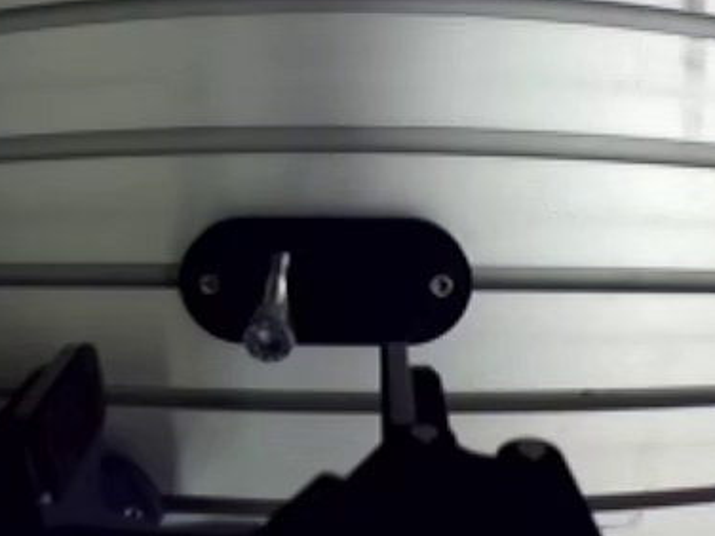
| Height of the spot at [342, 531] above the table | 17 centimetres |
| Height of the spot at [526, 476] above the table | 16 centimetres |
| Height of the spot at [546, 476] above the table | 16 centimetres |
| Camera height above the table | 26 centimetres |
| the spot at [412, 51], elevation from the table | 0 centimetres |
